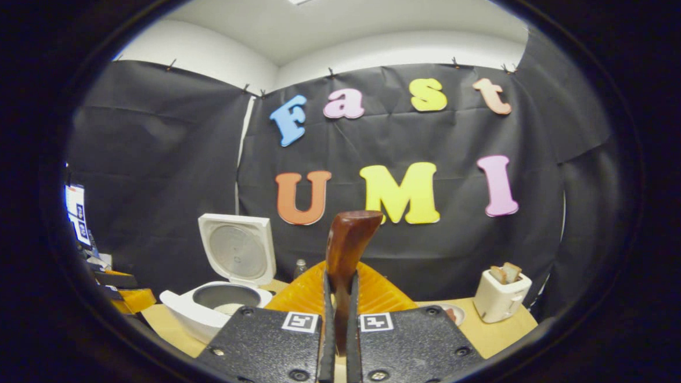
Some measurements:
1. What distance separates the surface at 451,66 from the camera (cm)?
75.7
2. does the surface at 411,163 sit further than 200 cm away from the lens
No
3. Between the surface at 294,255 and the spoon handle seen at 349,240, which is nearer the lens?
spoon handle seen at 349,240
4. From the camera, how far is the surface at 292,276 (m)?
0.850
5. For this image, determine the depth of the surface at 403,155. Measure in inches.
32.2
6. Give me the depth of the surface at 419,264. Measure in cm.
69.5
